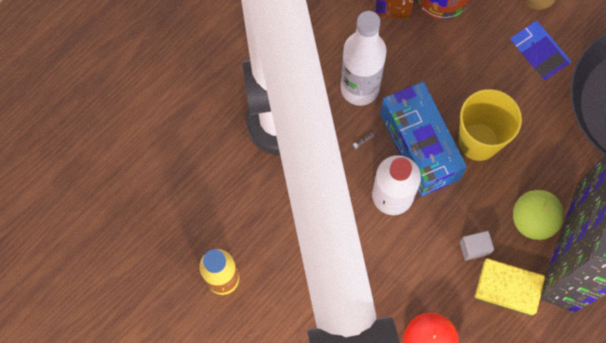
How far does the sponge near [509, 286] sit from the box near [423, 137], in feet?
About 0.8 ft, straight-line.

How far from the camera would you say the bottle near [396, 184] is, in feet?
The depth is 4.3 ft.

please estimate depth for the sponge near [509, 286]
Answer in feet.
The sponge near [509, 286] sits about 4.5 ft away.

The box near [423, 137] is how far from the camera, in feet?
About 4.6 ft.

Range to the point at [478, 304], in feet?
Close to 4.6 ft.

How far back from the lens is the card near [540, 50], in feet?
The card near [540, 50] sits about 4.9 ft away.

